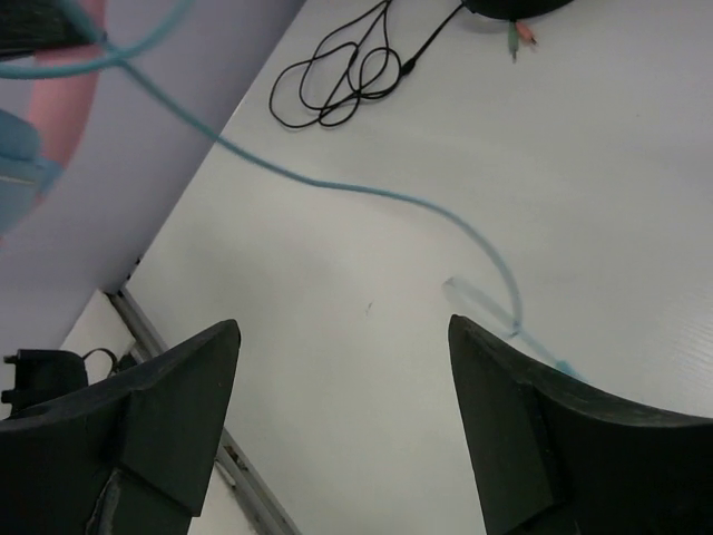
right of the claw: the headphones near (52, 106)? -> No.
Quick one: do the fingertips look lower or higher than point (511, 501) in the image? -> Higher.
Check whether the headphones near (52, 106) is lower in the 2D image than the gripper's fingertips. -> No.
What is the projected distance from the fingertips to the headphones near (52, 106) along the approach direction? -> Roughly 13.0 cm.
